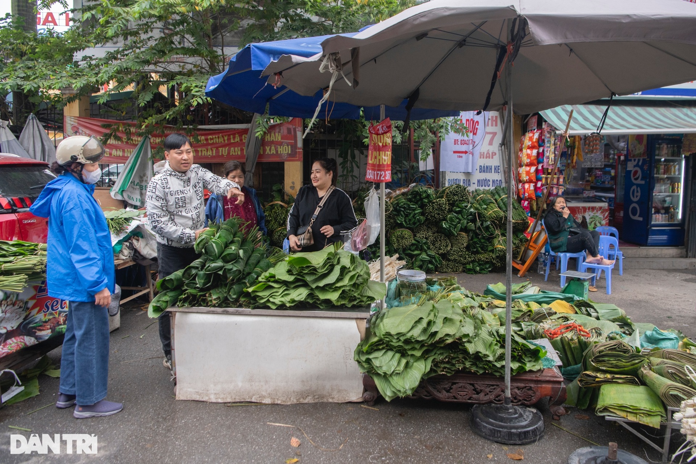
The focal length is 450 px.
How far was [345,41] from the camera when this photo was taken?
2227 mm

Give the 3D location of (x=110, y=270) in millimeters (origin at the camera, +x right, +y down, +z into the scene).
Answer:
(-1648, 270, 3139)

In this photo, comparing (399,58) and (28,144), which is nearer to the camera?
(399,58)

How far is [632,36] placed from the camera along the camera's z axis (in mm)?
2127

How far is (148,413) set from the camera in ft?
10.4

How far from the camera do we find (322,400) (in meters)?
3.25

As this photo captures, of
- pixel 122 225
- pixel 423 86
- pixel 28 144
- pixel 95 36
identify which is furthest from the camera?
pixel 28 144

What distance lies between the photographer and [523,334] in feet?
11.9

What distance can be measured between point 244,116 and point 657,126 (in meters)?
6.76

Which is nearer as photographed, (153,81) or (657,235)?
(153,81)

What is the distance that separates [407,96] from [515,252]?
4.61 meters

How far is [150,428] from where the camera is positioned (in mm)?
3004

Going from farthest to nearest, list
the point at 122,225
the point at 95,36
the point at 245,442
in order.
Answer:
the point at 95,36 > the point at 122,225 > the point at 245,442

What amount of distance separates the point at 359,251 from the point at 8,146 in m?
6.92

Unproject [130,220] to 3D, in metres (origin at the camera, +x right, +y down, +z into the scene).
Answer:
(-2.62, -0.14, 5.45)

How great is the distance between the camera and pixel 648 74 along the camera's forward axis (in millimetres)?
3141

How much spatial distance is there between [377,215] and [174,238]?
2524mm

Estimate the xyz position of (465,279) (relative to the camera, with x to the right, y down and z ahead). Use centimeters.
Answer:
(182, 73, 698)

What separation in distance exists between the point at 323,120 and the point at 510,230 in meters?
5.43

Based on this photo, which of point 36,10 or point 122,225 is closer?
point 122,225

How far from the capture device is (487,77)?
3.63 meters

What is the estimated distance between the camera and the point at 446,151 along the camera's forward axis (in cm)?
822

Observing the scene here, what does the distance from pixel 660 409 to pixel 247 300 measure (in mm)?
2646
